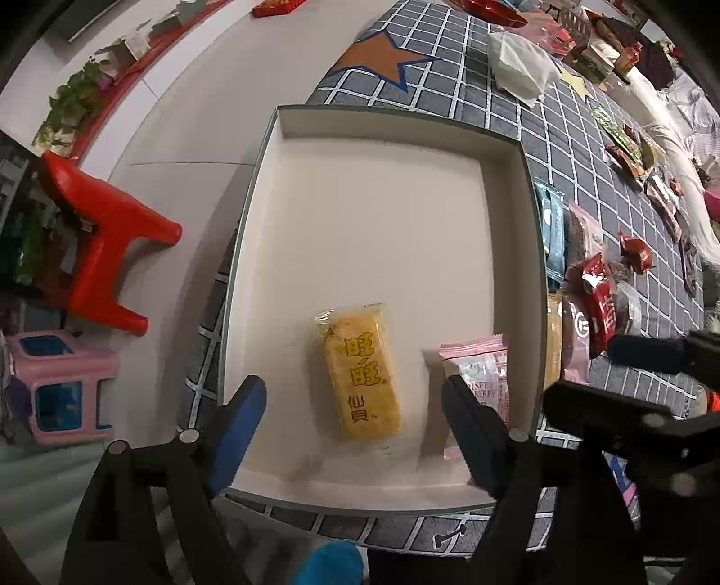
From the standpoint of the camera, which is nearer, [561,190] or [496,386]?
[496,386]

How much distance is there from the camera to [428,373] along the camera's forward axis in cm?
17.8

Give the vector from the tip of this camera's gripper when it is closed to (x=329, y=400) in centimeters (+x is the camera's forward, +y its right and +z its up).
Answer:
(4.7, -1.6, -2.9)

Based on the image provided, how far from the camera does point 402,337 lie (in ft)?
0.60

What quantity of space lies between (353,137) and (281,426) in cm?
23.6

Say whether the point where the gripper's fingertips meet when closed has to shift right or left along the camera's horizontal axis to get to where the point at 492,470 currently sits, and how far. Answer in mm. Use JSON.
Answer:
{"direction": "right", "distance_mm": 43}

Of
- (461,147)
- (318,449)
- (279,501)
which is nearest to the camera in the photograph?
(279,501)

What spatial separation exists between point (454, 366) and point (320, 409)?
0.09m

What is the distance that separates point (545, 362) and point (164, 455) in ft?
0.69

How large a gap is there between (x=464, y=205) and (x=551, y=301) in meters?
0.10

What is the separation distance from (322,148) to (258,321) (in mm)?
149

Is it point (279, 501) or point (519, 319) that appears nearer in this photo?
point (279, 501)

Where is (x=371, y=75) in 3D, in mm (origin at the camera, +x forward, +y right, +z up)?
(228, 18, 252)

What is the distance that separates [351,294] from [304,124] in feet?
0.49

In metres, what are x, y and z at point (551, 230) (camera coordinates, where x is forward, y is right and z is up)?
(0.190, 0.171, 0.065)

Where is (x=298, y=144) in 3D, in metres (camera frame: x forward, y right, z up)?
(0.205, -0.047, 0.137)

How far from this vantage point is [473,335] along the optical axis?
0.597 feet

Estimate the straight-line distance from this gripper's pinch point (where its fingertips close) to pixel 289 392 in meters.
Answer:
0.07

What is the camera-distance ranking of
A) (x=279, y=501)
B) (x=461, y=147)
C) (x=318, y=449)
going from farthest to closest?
1. (x=461, y=147)
2. (x=318, y=449)
3. (x=279, y=501)

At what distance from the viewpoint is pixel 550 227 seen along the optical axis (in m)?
0.19

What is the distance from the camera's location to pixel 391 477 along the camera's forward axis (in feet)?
0.56

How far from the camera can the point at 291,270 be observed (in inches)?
7.49

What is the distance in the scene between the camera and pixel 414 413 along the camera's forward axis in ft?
0.57

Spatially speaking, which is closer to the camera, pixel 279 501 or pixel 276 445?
pixel 279 501

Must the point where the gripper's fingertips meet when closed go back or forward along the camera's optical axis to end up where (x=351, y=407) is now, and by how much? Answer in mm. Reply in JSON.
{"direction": "forward", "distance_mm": 32}

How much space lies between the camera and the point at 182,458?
61mm

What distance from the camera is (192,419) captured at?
0.604 ft
